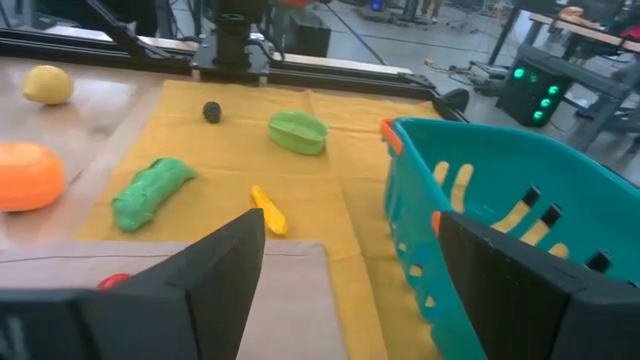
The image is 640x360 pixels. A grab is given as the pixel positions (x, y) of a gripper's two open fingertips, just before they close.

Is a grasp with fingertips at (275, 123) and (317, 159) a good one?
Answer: Yes

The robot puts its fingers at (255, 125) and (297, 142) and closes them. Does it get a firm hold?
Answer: No

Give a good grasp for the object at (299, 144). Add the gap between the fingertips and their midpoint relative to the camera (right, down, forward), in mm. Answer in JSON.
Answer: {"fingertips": [[262, 133], [329, 139]], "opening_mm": 82, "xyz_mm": [-27, -50, 398]}

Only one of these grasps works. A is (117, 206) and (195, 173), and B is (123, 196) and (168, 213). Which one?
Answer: B

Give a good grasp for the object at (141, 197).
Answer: [[121, 179], [198, 198]]

